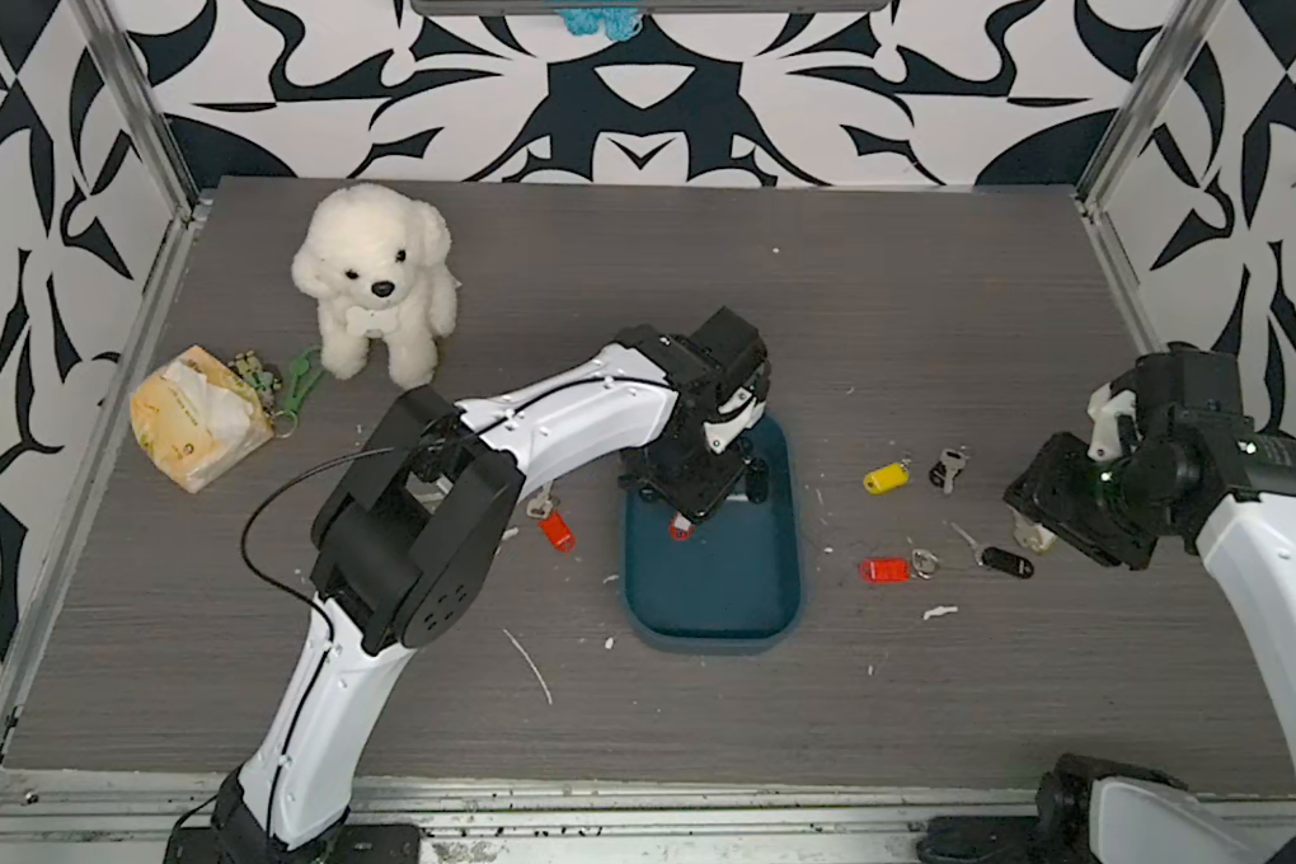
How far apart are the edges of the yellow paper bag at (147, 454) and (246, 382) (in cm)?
11.4
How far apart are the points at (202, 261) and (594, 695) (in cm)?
72.0
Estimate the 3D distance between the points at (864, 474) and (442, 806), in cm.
49.8
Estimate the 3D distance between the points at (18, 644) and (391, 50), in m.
0.71
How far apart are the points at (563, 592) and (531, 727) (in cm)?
12.2
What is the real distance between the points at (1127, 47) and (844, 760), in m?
0.84
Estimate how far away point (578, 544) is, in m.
0.93
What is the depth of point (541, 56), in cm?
112.2
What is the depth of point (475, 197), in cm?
125.6
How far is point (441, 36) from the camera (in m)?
1.09
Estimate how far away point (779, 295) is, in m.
1.16
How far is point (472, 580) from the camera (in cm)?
56.0
